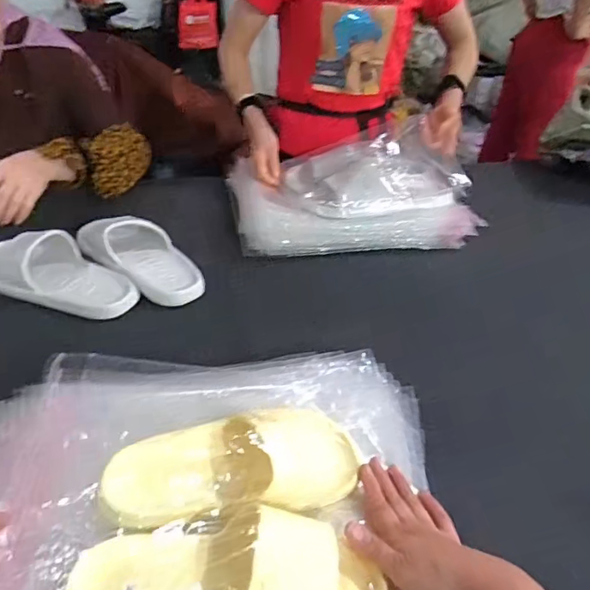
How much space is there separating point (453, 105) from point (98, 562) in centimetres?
97.5

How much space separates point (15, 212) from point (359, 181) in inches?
22.60

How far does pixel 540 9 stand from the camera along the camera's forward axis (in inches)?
83.34

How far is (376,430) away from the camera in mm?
551

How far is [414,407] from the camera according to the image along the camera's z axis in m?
0.562

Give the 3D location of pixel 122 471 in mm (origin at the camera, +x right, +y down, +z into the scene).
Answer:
(-159, 163, 464)

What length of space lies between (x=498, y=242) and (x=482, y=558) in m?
1.133

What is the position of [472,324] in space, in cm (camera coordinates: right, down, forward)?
(35.5, 5.9, 100.4)

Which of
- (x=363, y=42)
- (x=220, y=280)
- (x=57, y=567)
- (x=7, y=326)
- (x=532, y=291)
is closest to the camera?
(x=57, y=567)

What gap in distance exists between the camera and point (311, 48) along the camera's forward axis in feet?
3.169

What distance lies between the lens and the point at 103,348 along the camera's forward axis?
0.696 metres

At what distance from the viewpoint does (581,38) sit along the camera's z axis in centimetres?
191.7

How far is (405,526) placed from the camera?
1.523 feet

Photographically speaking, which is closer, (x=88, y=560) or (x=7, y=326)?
(x=88, y=560)

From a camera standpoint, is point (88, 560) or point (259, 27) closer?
point (88, 560)

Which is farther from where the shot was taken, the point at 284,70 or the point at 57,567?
the point at 284,70

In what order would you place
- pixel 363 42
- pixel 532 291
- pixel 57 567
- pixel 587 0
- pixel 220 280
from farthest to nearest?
pixel 587 0 → pixel 532 291 → pixel 363 42 → pixel 220 280 → pixel 57 567

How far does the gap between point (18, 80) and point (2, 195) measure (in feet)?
1.187

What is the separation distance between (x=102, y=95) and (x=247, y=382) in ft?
2.814

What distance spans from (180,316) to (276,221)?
0.232 metres

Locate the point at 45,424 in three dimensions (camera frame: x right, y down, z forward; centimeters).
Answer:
(-24.6, 12.8, 49.6)

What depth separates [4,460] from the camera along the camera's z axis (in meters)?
0.461

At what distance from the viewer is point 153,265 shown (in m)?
0.776
